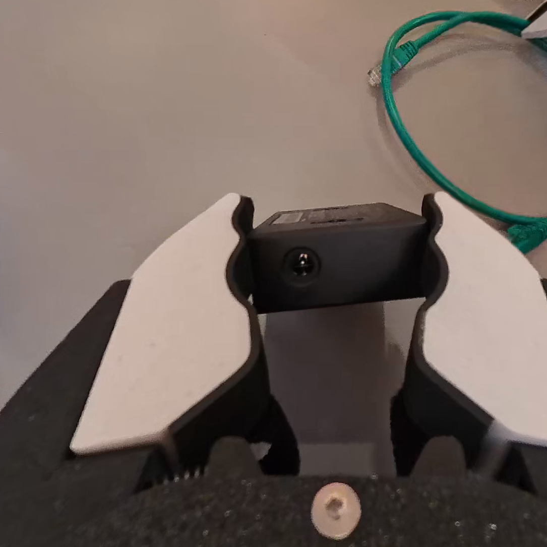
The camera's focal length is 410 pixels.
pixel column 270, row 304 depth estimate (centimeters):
11.8
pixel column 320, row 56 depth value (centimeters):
25.6
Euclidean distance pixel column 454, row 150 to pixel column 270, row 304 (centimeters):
18.3
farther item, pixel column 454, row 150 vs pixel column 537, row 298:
pixel column 454, row 150
